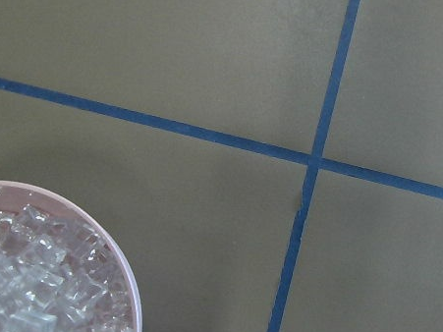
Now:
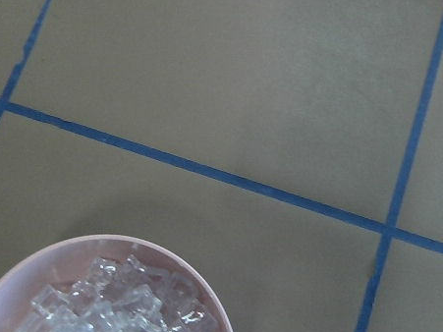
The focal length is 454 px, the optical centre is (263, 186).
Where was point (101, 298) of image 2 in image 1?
[2, 253]
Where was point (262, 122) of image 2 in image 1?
[175, 55]
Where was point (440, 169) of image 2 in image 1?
[369, 93]
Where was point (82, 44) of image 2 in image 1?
out of view
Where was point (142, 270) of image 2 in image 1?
[42, 220]
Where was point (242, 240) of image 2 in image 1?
[159, 183]
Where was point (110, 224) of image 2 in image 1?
[16, 176]
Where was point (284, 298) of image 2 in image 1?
[207, 240]
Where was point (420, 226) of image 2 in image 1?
[349, 155]
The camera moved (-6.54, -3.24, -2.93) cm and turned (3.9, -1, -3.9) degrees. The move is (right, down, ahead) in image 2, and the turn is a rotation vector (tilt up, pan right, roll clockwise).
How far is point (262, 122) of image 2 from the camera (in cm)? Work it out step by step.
Same point in image 1: (175, 55)
Lens distortion: small
Corrected for the turn = (175, 55) rotated by (-3.9, 1, 3.9) degrees = (193, 83)
Disparity in x = 193 - 262 = -69 px
Pixels from centre = 193 - 263 = -70 px
Depth = (focal length × move right - pixels from centre × move ahead) / disparity = (454 × (-6.54) - (-70) × (-2.93)) / (-69) = (-2969.16 - 205.1) / (-69) = -3174.26 / (-69) = 46.0 cm
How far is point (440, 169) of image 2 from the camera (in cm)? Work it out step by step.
Same point in image 1: (369, 93)
Lens distortion: small
Corrected for the turn = (369, 93) rotated by (-3.9, 1, 3.9) degrees = (381, 132)
Disparity in x = 381 - 440 = -59 px
Pixels from centre = 381 - 263 = 118 px
Depth = (focal length × move right - pixels from centre × move ahead) / disparity = (454 × (-6.54) - 118 × (-2.93)) / (-59) = (-2969.16 - (-345.74)) / (-59) = -2623.42 / (-59) = 44.5 cm
